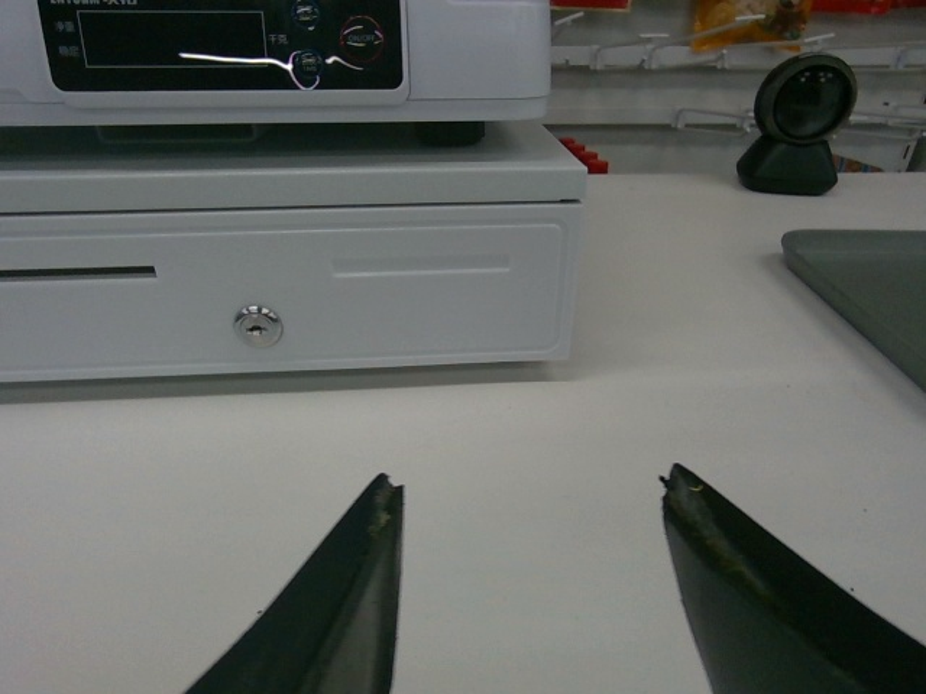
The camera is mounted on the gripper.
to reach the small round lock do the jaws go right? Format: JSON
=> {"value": false}
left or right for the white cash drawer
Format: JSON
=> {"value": "left"}
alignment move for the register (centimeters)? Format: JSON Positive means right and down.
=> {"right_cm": -8.5, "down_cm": -5.4}
